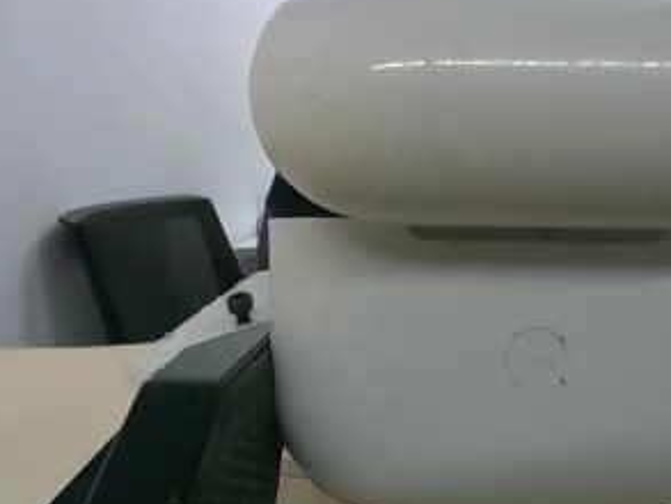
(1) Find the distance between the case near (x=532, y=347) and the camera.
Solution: 84 millimeters.
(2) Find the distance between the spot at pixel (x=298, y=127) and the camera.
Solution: 78 millimeters.
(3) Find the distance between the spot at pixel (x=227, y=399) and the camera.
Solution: 80 millimeters.
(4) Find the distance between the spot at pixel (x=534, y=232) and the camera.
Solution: 83 millimeters.
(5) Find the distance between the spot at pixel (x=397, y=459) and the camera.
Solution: 87 millimeters.
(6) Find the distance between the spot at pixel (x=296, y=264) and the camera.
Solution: 89 millimeters.
